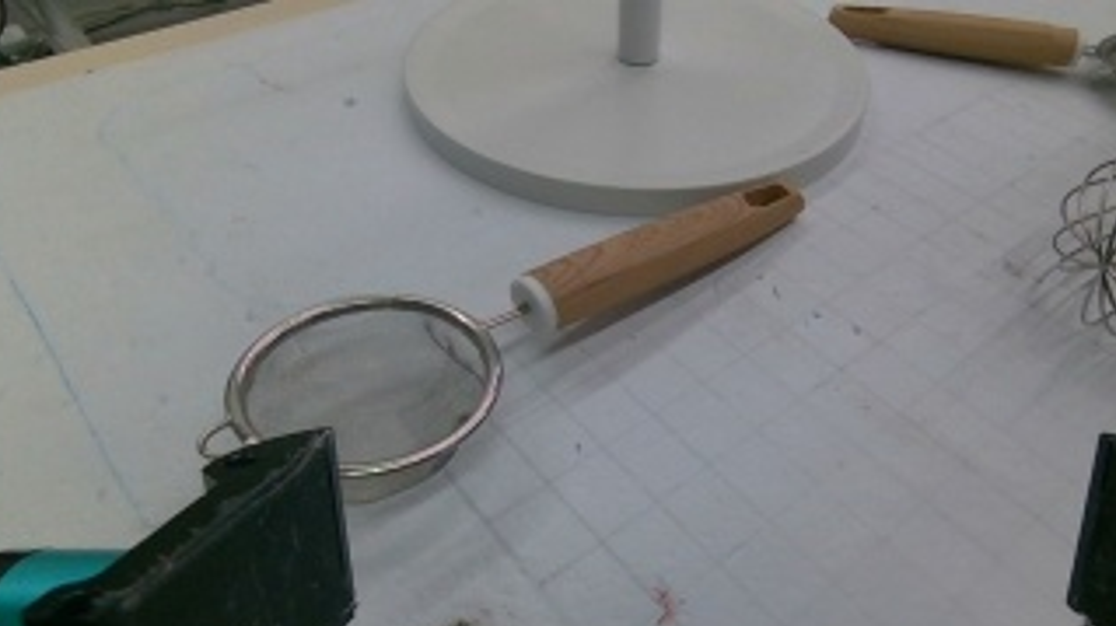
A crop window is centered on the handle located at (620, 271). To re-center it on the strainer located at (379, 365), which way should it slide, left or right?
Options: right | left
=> left
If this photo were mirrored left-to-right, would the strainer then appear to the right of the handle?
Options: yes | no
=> yes
